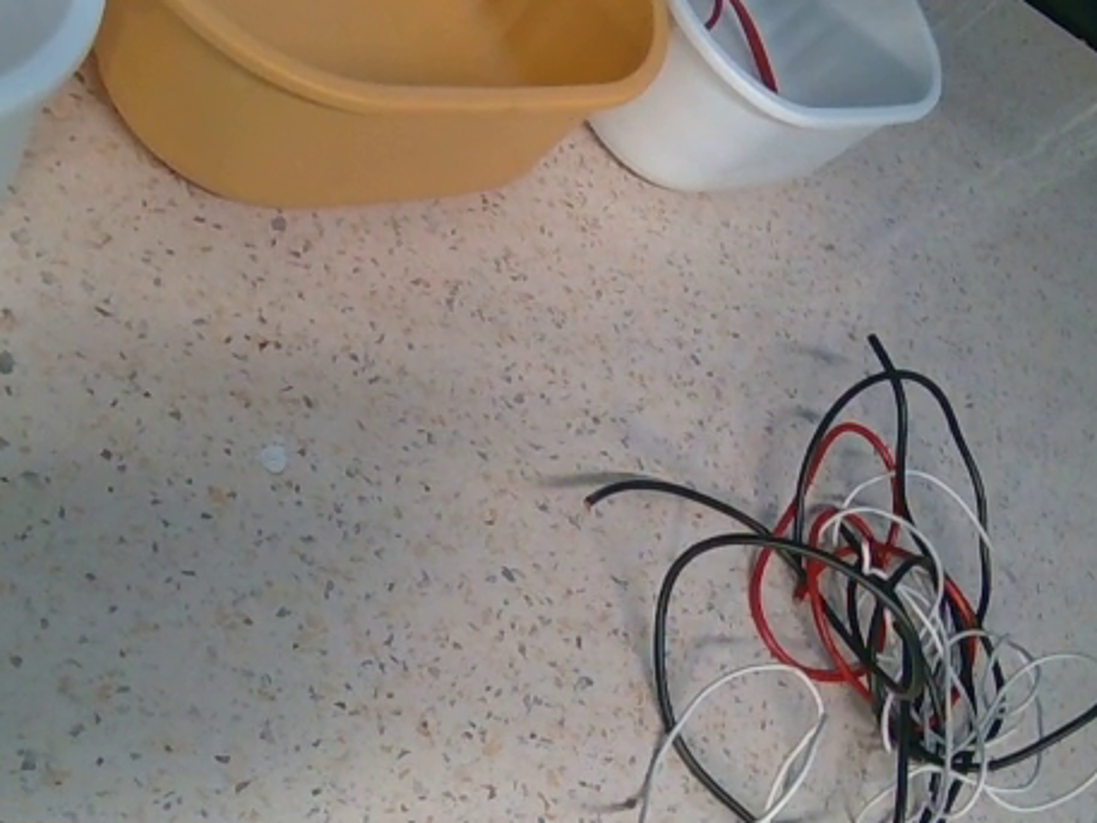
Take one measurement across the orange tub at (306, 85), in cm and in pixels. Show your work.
Physical size ≈ 14.0 cm
Edge pixels: (109, 86), (644, 86)
Size in pixels = 644 - 109 = 535 px
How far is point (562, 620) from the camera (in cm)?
27.4
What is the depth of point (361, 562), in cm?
24.5
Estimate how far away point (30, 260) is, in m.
0.22
